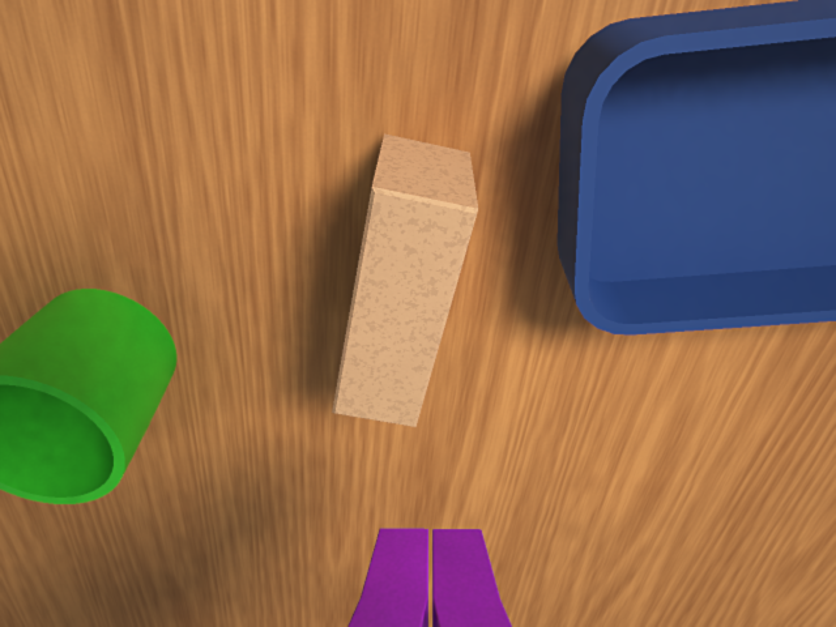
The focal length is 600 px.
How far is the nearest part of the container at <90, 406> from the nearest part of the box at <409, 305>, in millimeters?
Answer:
54 mm
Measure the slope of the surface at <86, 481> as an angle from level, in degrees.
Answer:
89°
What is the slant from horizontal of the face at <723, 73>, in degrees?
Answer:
0°
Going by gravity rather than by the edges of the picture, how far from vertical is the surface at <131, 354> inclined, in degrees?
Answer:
3°
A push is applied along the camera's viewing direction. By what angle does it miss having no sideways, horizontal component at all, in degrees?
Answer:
33°
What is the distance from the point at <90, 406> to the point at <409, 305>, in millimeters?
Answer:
83 mm
